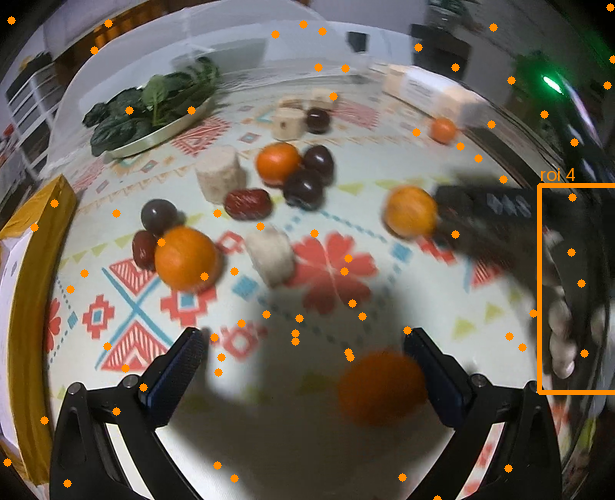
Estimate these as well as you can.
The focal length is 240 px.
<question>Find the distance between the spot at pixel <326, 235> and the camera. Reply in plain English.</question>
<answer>That's 14.6cm.</answer>
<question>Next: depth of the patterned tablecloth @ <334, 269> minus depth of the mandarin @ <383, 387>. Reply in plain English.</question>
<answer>It's 5.7cm farther away.</answer>
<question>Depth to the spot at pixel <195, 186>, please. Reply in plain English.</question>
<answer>Roughly 17.2cm from the viewpoint.</answer>
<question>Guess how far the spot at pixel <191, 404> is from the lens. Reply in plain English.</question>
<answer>Around 9.3cm.</answer>
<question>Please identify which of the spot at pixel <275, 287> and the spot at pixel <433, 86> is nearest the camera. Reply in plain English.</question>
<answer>It's the spot at pixel <275, 287>.</answer>
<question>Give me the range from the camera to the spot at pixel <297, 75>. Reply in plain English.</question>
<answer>I'd estimate 29.5cm.</answer>
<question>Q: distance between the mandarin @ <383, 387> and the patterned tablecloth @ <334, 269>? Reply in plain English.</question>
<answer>Best guess: 7.2cm.</answer>
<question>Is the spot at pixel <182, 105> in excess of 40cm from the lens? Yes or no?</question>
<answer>No</answer>
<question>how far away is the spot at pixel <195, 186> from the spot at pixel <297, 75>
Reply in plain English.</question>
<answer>approx 28.0cm</answer>
